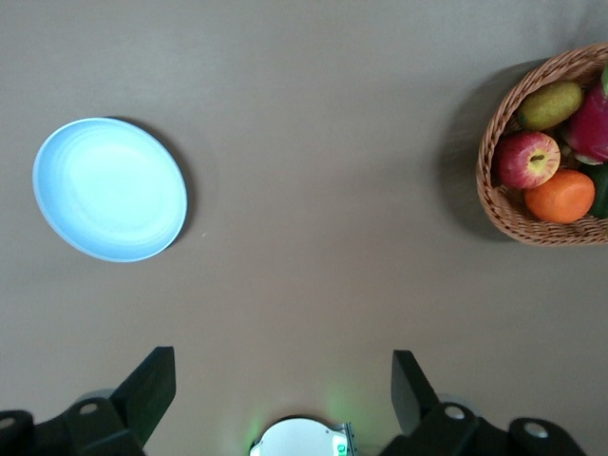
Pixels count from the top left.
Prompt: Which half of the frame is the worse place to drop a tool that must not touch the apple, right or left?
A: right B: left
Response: A

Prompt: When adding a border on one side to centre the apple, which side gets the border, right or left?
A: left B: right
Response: B

